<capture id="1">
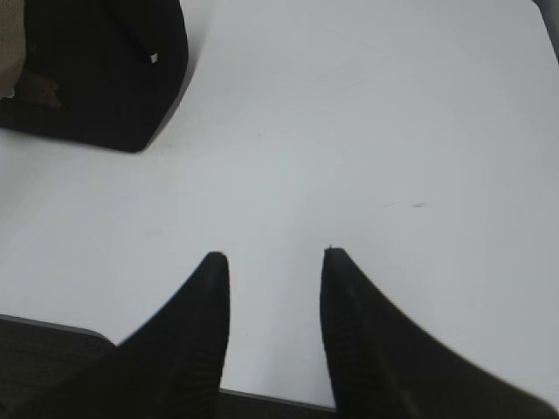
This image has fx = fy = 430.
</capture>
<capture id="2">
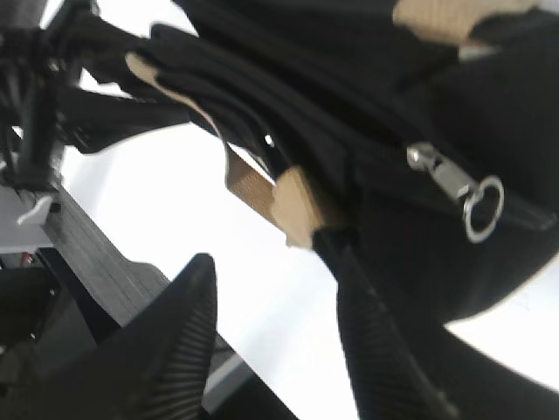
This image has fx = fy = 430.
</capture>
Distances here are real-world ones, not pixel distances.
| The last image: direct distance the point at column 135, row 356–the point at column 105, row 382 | 0.8 cm |
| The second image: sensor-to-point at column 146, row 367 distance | 6.7 cm |
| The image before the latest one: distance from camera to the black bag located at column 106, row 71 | 38.4 cm |
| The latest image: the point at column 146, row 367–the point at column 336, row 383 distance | 31.0 cm |
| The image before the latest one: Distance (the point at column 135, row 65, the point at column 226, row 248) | 19.1 cm |
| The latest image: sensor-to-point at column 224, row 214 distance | 41.7 cm |
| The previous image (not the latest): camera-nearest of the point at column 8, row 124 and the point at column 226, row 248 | The point at column 226, row 248 |
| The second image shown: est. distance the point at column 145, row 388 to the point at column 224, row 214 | 35.8 cm |
